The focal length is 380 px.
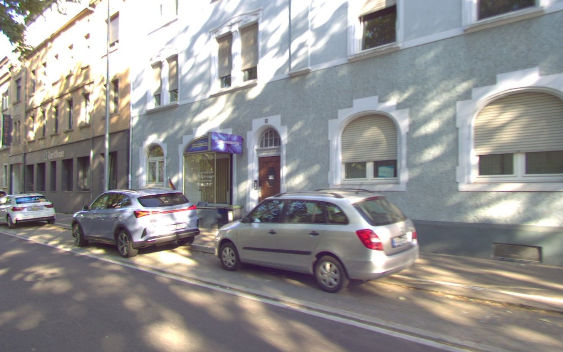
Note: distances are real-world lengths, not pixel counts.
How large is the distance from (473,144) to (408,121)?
1.56 m

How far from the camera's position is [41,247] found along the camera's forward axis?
1117 cm

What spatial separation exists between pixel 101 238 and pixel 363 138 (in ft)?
24.2

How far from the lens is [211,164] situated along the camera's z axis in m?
15.5

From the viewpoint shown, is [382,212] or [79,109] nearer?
[382,212]

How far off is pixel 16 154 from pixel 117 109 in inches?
710

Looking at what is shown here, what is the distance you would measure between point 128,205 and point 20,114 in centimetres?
2789

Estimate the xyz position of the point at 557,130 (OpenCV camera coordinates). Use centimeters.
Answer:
(544, -87, 753)

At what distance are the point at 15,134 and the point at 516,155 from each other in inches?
1422

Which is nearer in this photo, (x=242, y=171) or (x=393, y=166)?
(x=393, y=166)

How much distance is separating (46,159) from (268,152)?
2086cm

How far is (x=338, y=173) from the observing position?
10.7 meters

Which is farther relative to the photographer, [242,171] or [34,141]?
[34,141]

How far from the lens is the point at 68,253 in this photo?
10.1 m

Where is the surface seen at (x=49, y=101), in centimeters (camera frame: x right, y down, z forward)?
(-1579, -493, 2637)

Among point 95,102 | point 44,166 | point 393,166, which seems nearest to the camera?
point 393,166

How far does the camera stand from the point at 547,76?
7487mm

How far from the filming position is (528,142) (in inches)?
307

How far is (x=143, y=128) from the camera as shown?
58.4 feet

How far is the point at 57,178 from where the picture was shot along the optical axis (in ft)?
81.6

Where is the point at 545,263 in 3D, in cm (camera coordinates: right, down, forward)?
(508, 164, 732)

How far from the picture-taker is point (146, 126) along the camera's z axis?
17.6 m

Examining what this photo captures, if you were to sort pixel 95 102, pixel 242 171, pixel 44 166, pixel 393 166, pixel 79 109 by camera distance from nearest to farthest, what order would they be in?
pixel 393 166 < pixel 242 171 < pixel 95 102 < pixel 79 109 < pixel 44 166
